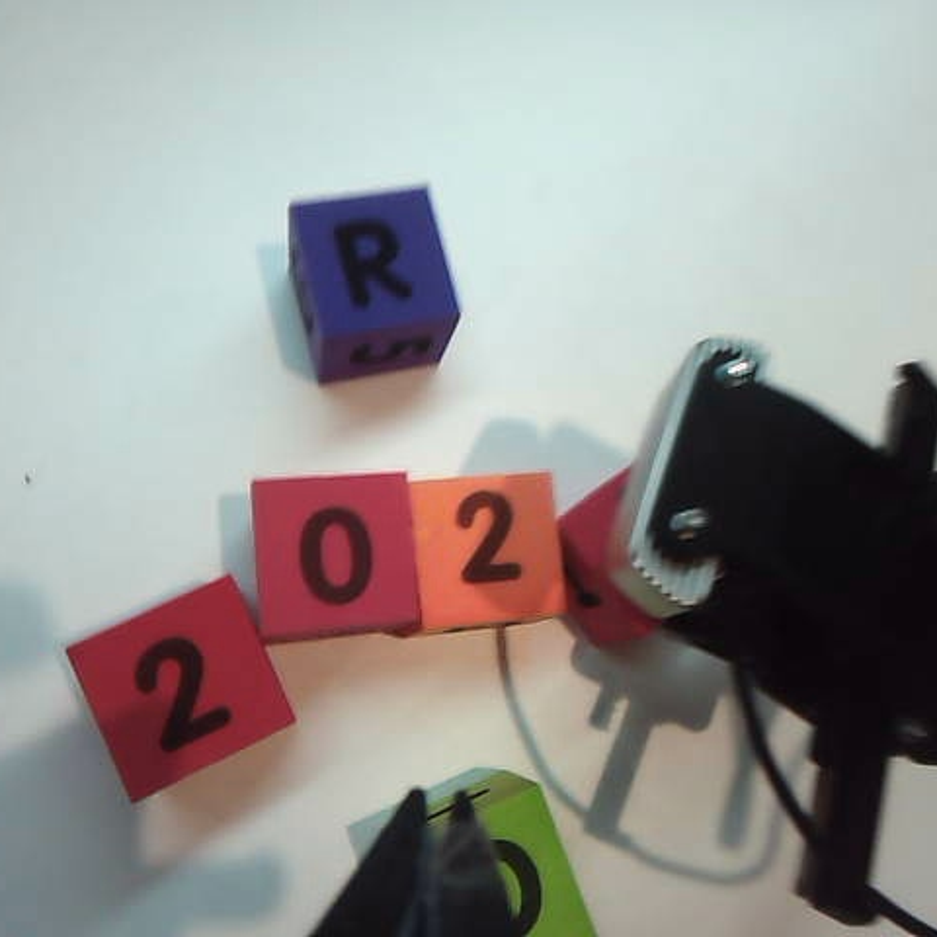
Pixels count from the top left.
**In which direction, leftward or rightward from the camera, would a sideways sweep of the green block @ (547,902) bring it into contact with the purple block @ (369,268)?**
Leftward

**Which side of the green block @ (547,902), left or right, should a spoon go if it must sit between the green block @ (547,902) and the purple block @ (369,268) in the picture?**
Left

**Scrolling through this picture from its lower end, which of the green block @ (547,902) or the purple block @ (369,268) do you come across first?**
The green block

